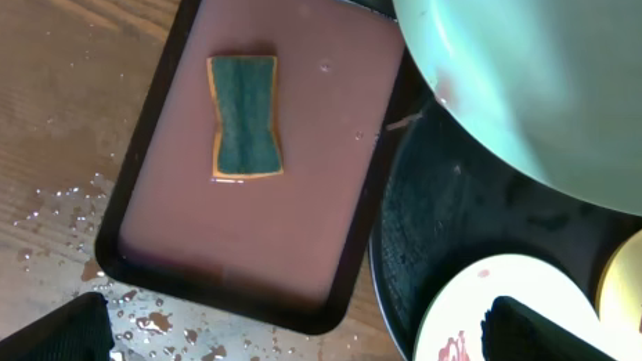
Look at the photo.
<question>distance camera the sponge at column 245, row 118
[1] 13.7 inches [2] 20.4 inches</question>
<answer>[1] 13.7 inches</answer>
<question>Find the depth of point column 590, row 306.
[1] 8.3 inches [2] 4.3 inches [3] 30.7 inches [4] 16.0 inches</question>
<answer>[4] 16.0 inches</answer>
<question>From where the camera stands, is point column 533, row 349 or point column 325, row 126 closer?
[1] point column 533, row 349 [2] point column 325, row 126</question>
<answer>[1] point column 533, row 349</answer>
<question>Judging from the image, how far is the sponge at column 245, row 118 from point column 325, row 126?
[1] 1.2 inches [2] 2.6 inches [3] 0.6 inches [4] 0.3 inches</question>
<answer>[2] 2.6 inches</answer>
